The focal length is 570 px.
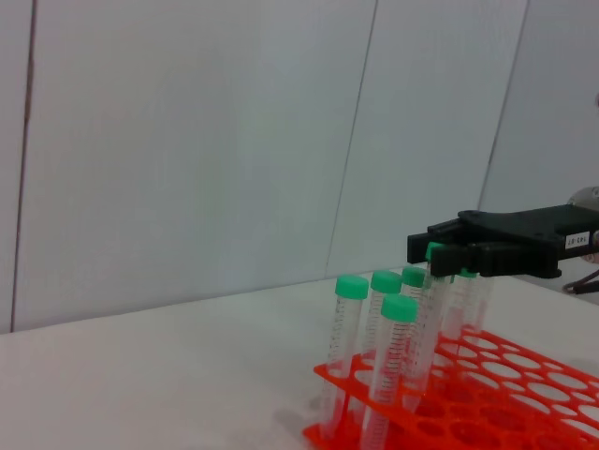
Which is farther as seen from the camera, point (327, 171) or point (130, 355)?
point (327, 171)

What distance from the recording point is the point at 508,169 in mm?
959

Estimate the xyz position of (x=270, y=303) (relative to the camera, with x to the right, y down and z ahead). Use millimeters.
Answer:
(-26, 85, 636)

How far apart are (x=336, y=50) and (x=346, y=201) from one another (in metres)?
0.192

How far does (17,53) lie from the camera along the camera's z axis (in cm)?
42.5

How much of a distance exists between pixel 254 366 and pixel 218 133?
0.232m

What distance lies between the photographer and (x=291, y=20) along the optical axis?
59.4cm

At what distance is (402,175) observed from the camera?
81.5 centimetres

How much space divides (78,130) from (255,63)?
19.3 cm

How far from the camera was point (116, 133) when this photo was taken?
496 millimetres

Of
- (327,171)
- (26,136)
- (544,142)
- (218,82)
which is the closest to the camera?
(26,136)

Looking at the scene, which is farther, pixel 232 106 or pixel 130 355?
pixel 232 106

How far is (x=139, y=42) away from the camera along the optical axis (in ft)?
1.600

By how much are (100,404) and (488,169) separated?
2.566 feet

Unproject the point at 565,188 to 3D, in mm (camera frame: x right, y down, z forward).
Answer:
(427, -60, 902)

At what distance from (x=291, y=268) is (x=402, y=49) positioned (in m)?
0.315

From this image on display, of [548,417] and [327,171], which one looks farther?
[327,171]

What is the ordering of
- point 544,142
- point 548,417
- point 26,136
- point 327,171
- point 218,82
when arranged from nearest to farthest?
point 548,417, point 26,136, point 218,82, point 327,171, point 544,142

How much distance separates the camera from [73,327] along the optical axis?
496 millimetres

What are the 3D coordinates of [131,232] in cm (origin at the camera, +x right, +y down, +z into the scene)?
(-15.1, 0.5, 53.4)

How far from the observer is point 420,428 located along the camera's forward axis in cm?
33.2

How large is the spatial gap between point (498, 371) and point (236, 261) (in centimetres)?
30.3

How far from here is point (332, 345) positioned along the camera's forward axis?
365 millimetres
